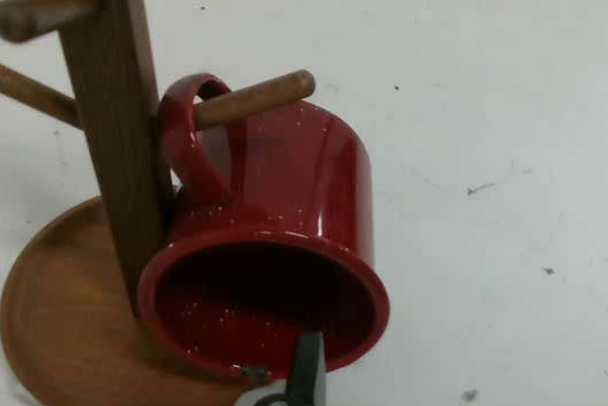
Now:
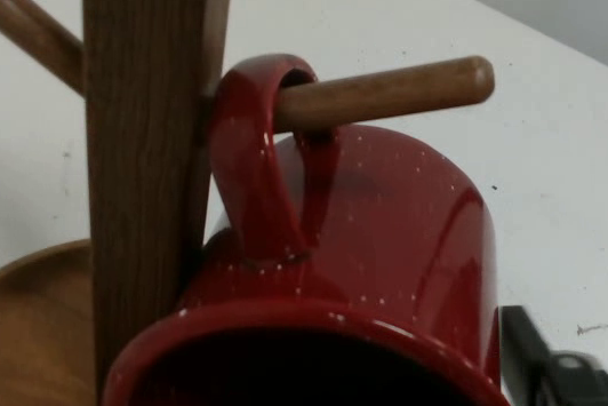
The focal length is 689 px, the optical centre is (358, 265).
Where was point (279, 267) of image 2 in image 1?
[220, 208]
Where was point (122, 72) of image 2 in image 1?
[103, 118]
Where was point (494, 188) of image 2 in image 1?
[396, 88]
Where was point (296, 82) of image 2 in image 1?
[206, 90]
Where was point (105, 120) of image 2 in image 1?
[99, 144]
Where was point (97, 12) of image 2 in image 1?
[82, 91]
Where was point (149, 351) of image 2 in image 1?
[156, 270]
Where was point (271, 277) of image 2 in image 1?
[216, 215]
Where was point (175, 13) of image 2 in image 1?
[125, 84]
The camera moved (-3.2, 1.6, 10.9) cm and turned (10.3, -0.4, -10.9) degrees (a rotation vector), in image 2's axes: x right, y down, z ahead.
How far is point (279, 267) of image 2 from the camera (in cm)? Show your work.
Match in image 1: (220, 208)
Lens distortion: small
Corrected for the turn = (220, 208) rotated by (-10.3, 0.4, 10.9) degrees = (227, 307)
Parallax in x = 227 - 279 = -52 px
Pixels from centre = 227 - 358 = -131 px
Depth = (focal length * move right - pixels from centre * move ahead) / parallax = (689 * (-3.2) - (-131) * 10.9) / (-52) = (-2204.8 - (-1427.9)) / (-52) = -776.9 / (-52) = 14.9 cm
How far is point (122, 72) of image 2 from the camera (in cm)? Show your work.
Match in image 1: (103, 118)
Lens distortion: small
Corrected for the turn = (103, 118) rotated by (-10.3, 0.4, 10.9) degrees = (135, 200)
Parallax in y = 200 - 72 = 128 px
Pixels from centre = 200 - 265 = -65 px
Depth = (focal length * move down - pixels from centre * move ahead) / parallax = (689 * 1.6 - (-65) * 10.9) / 128 = (1102.4 - (-708.5)) / 128 = 1810.9 / 128 = 14.1 cm
